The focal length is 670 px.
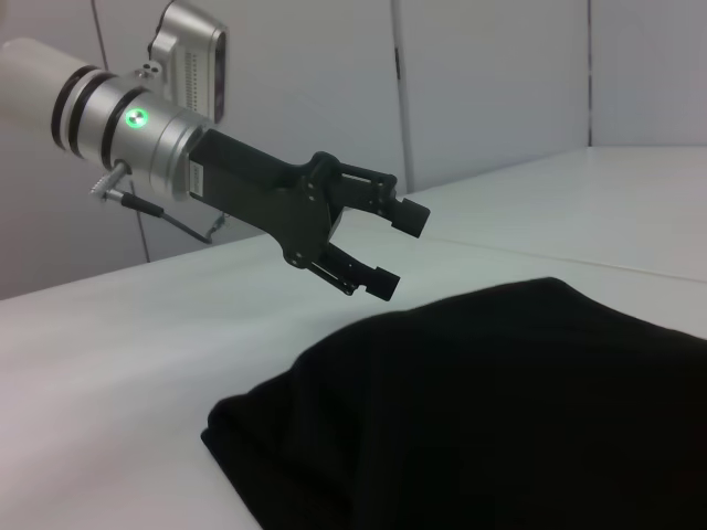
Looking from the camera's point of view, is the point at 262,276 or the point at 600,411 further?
the point at 262,276

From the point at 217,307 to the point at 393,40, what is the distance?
567mm

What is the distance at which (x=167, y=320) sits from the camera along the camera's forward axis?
570mm

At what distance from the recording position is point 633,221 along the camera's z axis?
2.288ft

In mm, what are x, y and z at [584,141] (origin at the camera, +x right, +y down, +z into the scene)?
(407, -226, 1220)

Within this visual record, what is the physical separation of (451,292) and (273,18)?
0.525 meters

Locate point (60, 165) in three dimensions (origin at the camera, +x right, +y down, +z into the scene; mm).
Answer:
(-373, -127, 841)

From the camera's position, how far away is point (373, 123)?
100.2 centimetres

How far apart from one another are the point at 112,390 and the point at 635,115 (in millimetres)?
994

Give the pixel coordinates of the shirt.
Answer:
(498, 409)

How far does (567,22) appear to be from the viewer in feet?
3.723

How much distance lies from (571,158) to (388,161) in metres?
0.334

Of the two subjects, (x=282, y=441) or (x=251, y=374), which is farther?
(x=251, y=374)

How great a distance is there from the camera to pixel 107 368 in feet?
1.584

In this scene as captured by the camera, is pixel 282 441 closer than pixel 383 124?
Yes

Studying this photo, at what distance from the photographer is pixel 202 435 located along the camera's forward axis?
0.365 m

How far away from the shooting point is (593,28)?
115.1cm

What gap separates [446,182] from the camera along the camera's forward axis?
3.603 ft
